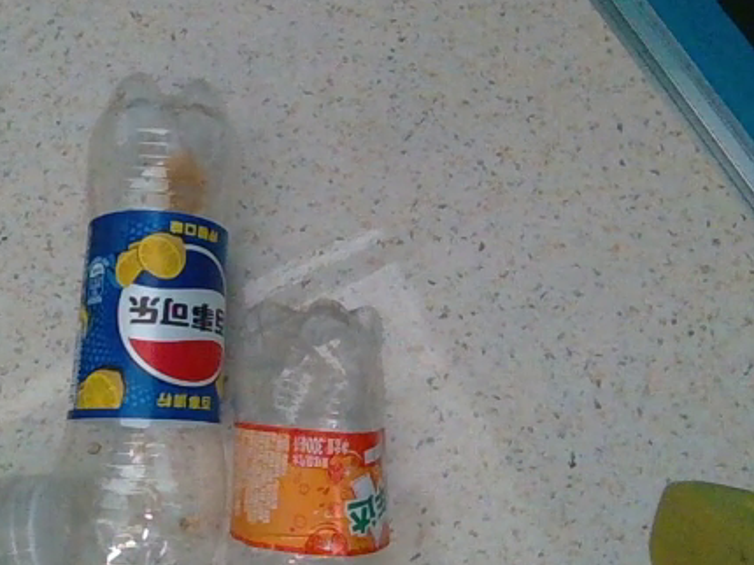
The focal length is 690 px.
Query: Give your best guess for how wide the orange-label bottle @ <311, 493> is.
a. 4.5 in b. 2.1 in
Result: b
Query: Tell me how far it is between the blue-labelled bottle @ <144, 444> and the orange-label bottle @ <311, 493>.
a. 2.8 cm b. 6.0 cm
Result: b
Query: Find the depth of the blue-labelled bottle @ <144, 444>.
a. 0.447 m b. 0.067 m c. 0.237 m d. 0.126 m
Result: c
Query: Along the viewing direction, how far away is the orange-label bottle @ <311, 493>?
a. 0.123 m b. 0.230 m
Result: b
